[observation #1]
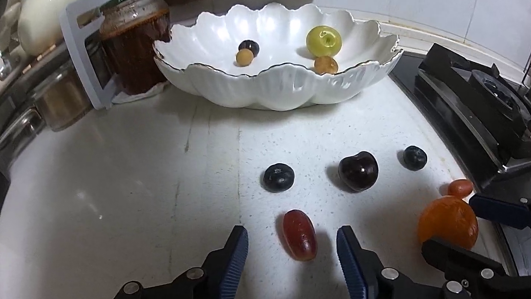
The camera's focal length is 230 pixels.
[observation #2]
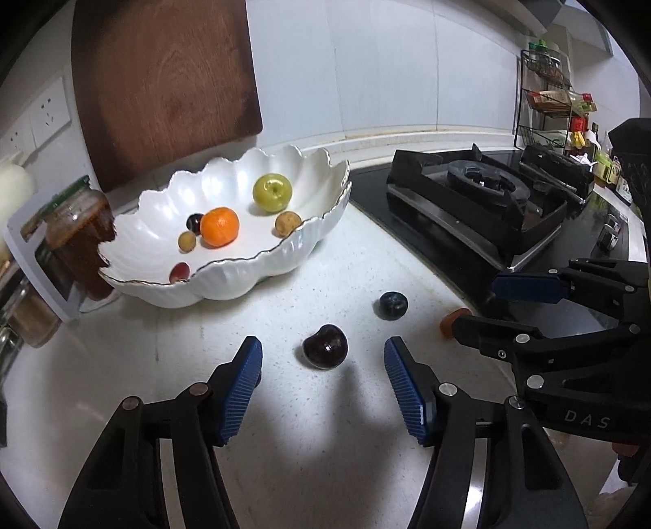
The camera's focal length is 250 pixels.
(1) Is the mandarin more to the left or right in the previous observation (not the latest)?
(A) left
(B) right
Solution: (B)
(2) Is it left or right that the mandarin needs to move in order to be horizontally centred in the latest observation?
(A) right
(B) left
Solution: (A)
